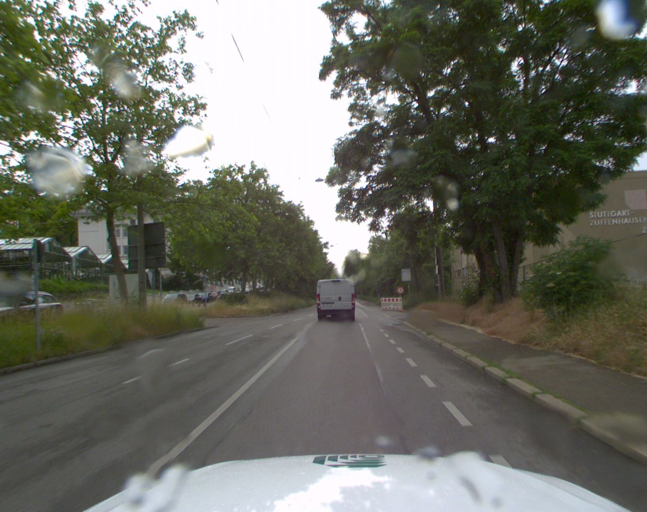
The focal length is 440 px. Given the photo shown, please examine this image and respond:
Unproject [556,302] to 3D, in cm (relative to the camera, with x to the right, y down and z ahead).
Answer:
(537, 104, 977)

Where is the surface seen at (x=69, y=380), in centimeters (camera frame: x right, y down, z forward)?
(-501, 244, 876)

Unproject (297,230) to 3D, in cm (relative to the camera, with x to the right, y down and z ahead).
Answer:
(-231, -233, 4149)

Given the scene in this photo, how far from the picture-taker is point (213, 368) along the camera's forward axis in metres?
9.23

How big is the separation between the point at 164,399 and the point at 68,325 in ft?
29.7

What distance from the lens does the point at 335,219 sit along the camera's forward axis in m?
19.6

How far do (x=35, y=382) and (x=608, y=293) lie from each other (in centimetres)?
1216

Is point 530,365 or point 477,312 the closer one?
point 530,365

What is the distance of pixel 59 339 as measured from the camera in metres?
12.3

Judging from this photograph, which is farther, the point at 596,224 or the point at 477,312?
the point at 596,224

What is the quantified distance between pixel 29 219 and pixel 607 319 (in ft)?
43.3

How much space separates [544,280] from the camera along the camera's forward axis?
10.0m

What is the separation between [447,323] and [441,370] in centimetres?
964

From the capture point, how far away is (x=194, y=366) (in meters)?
9.62

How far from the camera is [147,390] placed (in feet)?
24.0

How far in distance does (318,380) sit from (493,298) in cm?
1140

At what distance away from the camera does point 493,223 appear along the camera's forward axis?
15686 mm

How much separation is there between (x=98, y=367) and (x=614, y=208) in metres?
39.4

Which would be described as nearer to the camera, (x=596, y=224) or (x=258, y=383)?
(x=258, y=383)

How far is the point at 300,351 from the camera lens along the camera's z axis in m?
11.2

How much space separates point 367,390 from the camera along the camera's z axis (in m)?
6.63

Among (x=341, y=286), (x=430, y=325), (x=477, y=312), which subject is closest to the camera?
(x=477, y=312)

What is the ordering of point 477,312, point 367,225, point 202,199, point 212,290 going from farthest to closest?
point 212,290 → point 367,225 → point 202,199 → point 477,312
